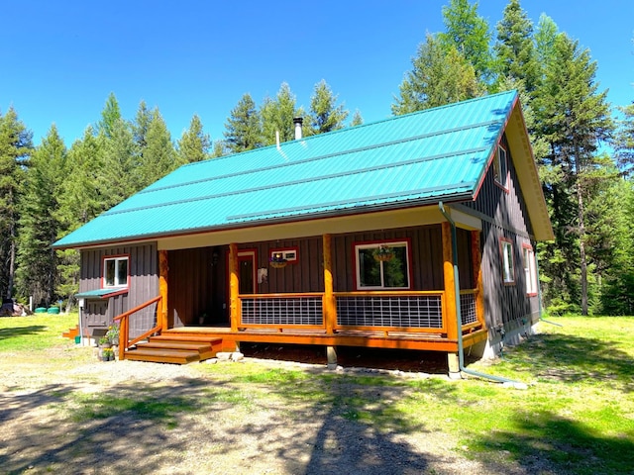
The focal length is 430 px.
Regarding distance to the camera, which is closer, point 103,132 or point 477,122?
point 477,122

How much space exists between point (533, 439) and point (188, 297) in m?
10.3

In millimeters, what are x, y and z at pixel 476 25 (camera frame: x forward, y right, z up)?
(33594, 12483, 16579)

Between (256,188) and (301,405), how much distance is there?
712 centimetres

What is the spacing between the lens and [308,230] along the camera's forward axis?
975 cm

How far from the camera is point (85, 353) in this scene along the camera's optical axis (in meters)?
11.9

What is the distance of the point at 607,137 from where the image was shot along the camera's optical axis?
23969 mm

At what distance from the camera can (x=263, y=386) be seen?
779 centimetres

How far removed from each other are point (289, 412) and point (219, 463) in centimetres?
190

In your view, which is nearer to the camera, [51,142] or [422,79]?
[422,79]

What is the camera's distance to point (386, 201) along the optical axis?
8250 millimetres

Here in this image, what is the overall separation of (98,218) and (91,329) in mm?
4163

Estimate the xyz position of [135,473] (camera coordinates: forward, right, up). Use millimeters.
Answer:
(4105, -1733, -2253)

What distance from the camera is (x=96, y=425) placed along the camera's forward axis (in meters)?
5.58

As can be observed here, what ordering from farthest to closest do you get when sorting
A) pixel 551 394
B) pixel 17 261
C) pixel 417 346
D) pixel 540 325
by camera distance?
1. pixel 17 261
2. pixel 540 325
3. pixel 417 346
4. pixel 551 394

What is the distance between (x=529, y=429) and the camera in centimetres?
519

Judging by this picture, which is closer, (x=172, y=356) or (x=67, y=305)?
(x=172, y=356)

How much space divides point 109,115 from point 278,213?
44.7 meters

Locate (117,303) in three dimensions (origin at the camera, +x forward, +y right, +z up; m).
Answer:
(12.98, -6.02, -1.99)

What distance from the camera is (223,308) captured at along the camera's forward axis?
542 inches

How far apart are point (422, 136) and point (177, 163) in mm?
27843

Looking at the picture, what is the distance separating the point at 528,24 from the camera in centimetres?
2930

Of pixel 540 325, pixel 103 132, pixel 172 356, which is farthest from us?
pixel 103 132
